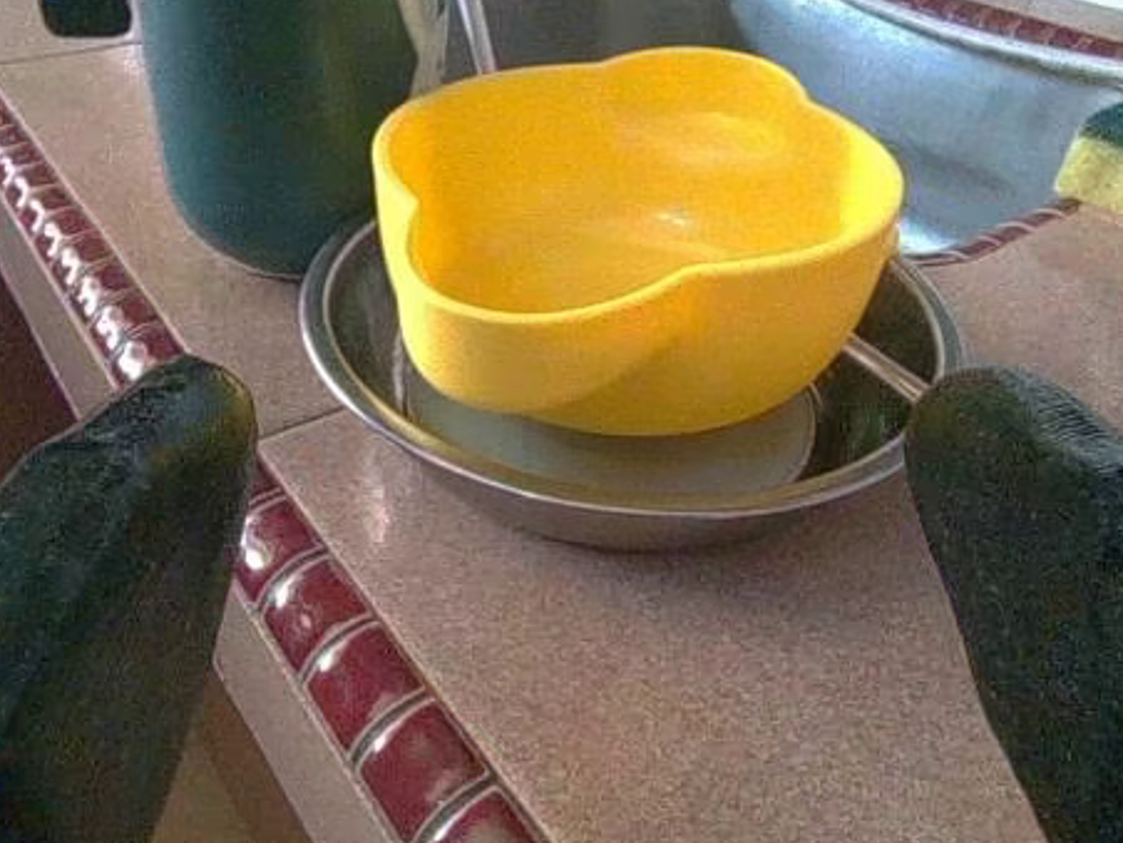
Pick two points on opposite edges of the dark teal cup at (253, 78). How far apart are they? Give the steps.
Actual size ≈ 7.0 cm
Opposite edges: (151, 98), (413, 49)
Size in the image = √((413 - 151)² + (98 - 49)²) = 267 px
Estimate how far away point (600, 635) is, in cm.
18.4
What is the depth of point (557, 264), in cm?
24.3
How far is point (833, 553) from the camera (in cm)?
20.2
